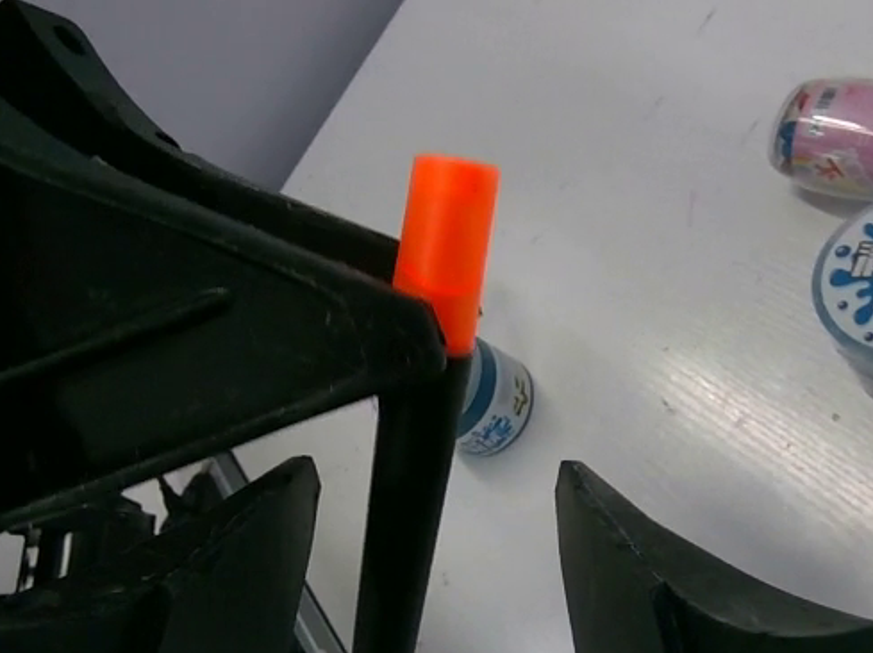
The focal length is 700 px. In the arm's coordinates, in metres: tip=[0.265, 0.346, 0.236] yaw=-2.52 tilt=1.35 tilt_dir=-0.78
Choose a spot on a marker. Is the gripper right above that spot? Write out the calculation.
Marker: at (418, 500)
Going straight down, the gripper lands at: (432, 477)
Offset right in the image ≈ 0.012 m
Offset up in the image ≈ -0.011 m
Image right, in the arm's axes = (cos(yaw), sin(yaw)) = (cos(-2.52), sin(-2.52)) = (-0.813, -0.582)
Image up, in the arm's axes = (-sin(yaw), cos(yaw)) = (0.582, -0.813)
Move = offset right * image right + offset up * image up = 0.012 * (-0.813, -0.582) + (-0.011) * (0.582, -0.813) = (-0.016, 0.002) m
Goal = tip + move = (0.265, 0.346) + (-0.016, 0.002) = (0.249, 0.348) m
Distance to move = sqrt((-0.016)^2 + 0.002^2) = 0.016 m
Lined up (within 0.02 m)? 0.016 < 0.02, so yes
